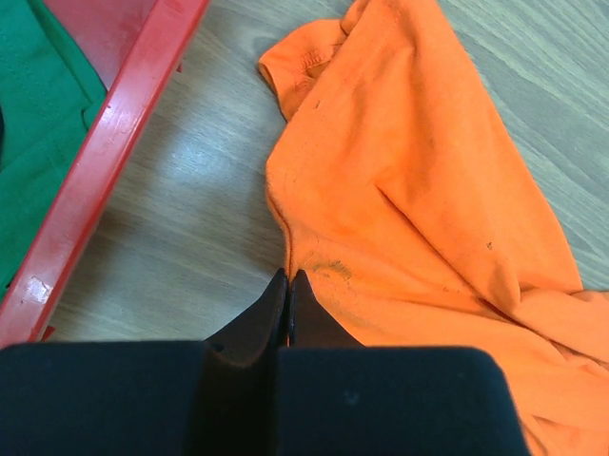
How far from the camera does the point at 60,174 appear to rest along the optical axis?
17.7 cm

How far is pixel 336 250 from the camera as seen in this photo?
0.700 ft

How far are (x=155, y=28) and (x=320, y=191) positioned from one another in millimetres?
115

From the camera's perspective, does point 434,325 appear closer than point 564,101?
Yes

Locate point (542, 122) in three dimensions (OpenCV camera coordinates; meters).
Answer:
(0.176, -0.083, 0.275)

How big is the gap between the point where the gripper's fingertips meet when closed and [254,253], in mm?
75

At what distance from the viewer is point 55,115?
6.79 inches

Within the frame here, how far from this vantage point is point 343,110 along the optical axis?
209 mm

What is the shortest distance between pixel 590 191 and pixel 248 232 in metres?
0.28

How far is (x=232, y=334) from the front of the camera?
0.275 feet

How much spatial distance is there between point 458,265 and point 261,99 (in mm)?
158

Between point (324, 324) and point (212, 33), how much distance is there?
0.18 meters

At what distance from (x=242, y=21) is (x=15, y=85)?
4.52 inches

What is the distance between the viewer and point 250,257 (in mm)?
219

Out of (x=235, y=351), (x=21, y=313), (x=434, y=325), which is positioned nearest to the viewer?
(x=235, y=351)

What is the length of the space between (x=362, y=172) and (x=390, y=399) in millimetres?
193

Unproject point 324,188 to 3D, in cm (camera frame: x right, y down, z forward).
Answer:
(1.0, -2.5, 21.2)

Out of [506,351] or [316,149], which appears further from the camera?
[506,351]

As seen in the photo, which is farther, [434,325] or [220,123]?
[434,325]

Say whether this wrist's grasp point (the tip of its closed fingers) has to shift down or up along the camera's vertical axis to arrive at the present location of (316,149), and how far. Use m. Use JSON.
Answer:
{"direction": "up", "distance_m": 0.065}

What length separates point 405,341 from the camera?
0.777 ft

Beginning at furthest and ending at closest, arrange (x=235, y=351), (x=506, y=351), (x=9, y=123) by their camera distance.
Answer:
(x=506, y=351), (x=9, y=123), (x=235, y=351)

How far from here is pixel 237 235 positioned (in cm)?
21.5

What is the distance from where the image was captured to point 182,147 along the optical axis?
20.2 centimetres

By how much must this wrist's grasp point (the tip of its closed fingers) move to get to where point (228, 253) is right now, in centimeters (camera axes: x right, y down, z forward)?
(-3.9, -0.7, 6.6)

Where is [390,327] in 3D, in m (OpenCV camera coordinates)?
(0.052, 0.059, 0.232)

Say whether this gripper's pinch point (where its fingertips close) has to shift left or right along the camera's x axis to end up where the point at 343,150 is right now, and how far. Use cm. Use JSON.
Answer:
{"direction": "right", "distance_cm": 2.7}
